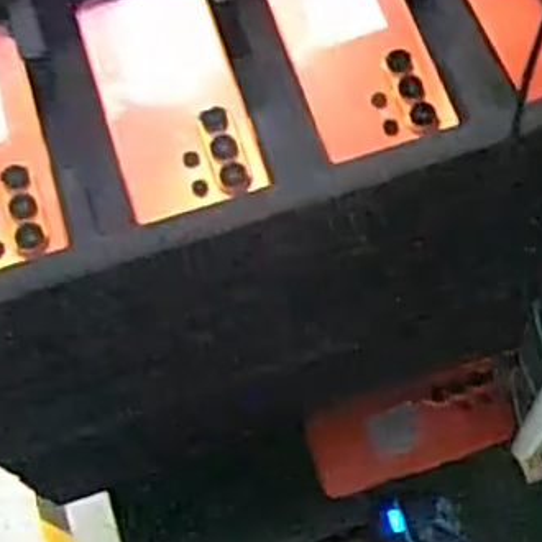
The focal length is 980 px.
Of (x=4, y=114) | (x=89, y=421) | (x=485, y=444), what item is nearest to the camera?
(x=4, y=114)

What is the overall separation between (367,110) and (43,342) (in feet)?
0.771

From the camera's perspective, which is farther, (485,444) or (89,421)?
(485,444)

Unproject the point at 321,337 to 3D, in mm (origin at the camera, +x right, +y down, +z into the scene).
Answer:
(33, 44, 656)

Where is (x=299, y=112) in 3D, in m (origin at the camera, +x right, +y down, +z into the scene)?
(0.018, -0.095, 0.612)

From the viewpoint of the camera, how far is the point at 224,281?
594 mm

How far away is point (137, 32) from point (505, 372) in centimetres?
41.0

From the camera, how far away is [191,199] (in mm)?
576

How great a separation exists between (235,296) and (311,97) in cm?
12.9

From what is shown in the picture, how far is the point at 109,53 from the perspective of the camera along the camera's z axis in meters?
0.633

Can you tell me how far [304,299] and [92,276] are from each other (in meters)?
0.135

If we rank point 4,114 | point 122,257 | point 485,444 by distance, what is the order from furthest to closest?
point 485,444 → point 4,114 → point 122,257

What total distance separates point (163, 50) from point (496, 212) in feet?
0.752

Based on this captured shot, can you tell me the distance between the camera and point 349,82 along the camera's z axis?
0.610 m

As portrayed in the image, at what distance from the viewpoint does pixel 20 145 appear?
1.977 feet

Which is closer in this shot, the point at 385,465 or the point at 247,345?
the point at 247,345

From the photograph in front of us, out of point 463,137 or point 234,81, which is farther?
point 234,81

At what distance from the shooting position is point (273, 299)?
620 millimetres

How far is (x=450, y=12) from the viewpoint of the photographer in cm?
65.9

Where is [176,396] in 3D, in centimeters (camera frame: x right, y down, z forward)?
(-6.5, 8.6, 68.2)

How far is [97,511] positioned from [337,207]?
1.145m

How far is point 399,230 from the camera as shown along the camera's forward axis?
0.583 metres

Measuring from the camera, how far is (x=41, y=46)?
640 mm
